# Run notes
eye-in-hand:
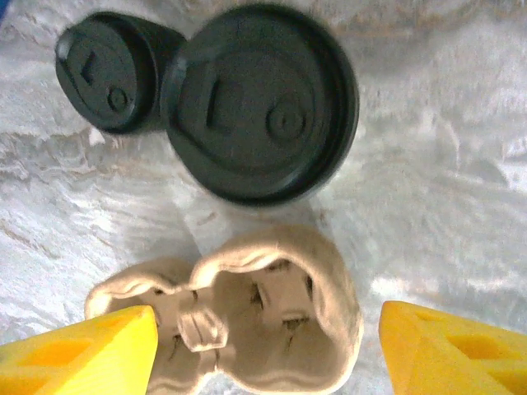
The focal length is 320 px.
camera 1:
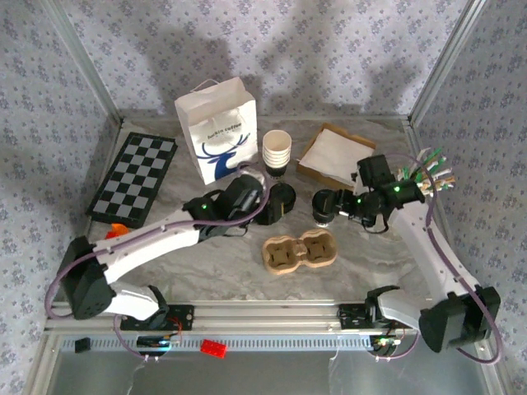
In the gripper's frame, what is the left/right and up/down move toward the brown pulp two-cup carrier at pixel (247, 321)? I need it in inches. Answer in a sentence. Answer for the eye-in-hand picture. Move 0.5 inches to the left and 4.5 inches down to align with the brown pulp two-cup carrier at pixel (247, 321).
